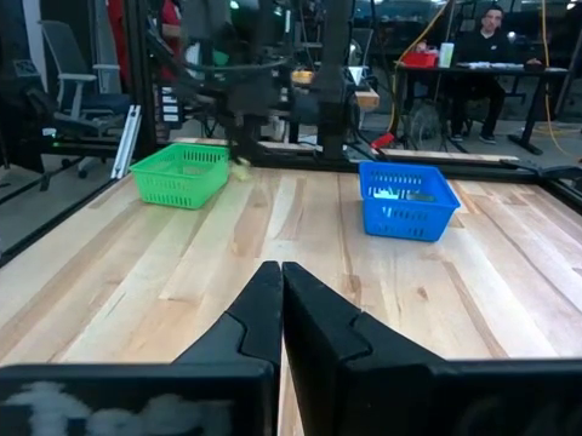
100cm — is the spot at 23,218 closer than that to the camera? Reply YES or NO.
NO
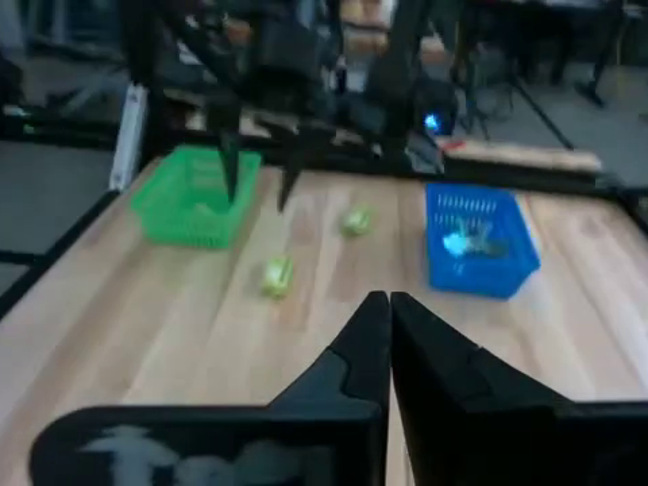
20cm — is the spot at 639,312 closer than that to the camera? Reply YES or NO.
NO
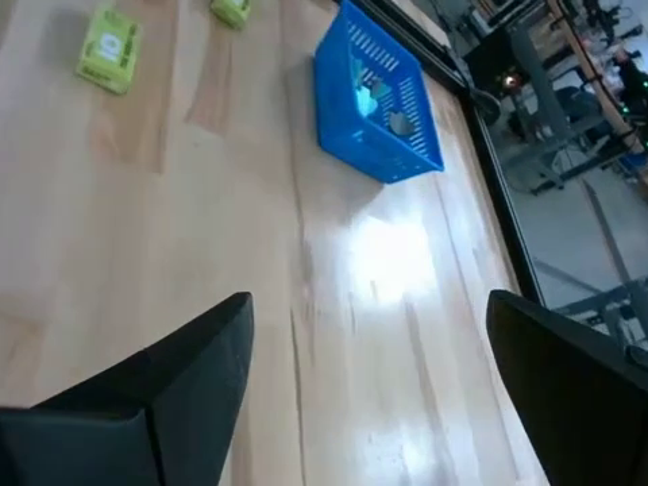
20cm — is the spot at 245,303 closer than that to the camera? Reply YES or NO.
YES
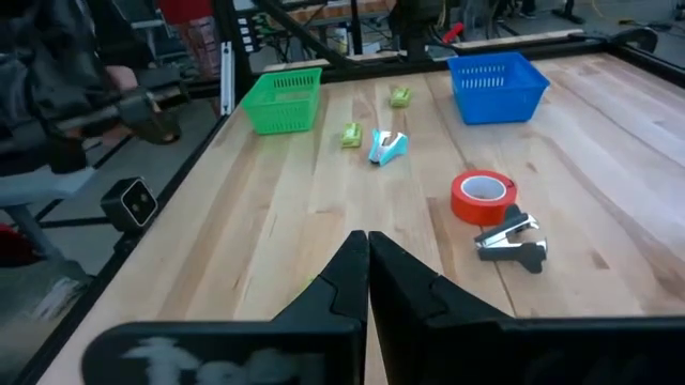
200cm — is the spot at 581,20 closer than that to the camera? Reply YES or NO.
NO
